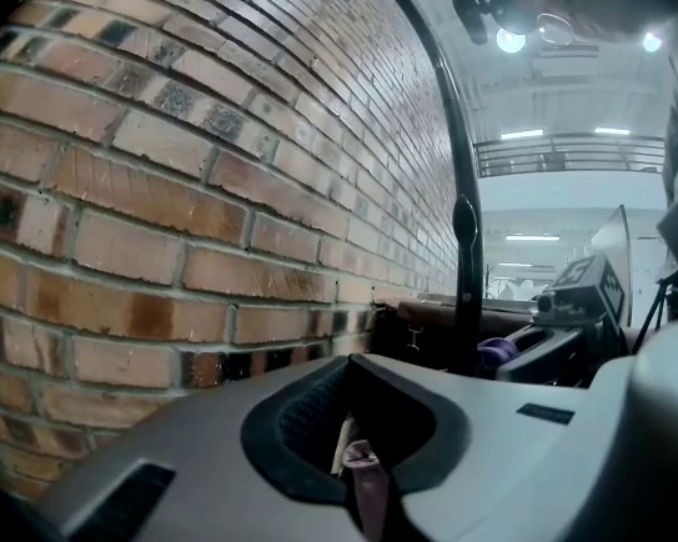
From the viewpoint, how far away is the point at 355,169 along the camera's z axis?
37.5cm

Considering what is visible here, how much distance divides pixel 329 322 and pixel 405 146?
632mm

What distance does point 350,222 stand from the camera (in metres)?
0.373

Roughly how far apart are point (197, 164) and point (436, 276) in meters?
0.997

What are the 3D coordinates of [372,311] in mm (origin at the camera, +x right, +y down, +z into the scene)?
(82, 101, 455)

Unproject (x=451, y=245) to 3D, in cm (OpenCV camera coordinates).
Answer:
(78.5, -17.5, 118.6)

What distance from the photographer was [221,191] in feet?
0.648

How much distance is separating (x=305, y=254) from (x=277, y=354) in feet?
0.526

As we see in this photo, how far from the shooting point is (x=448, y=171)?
3.766 feet

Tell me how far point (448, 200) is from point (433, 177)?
398 mm

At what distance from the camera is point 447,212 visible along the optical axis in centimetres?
107.2

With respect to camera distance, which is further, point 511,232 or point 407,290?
point 511,232

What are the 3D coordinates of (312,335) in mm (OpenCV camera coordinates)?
(-46, 112, 318)

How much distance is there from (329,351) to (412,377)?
11.68 inches

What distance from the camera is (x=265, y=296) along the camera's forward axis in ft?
0.826

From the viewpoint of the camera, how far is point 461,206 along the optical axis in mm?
128

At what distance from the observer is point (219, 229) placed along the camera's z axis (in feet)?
0.661

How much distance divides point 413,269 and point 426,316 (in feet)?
1.107

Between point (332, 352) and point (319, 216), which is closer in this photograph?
point (319, 216)

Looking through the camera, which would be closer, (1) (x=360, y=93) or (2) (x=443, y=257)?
(1) (x=360, y=93)

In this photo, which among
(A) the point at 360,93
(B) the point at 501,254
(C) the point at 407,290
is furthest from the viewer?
(B) the point at 501,254

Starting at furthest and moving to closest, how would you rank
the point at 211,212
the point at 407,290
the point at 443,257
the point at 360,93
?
the point at 443,257 > the point at 407,290 > the point at 360,93 > the point at 211,212

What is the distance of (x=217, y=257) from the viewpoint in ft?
0.668
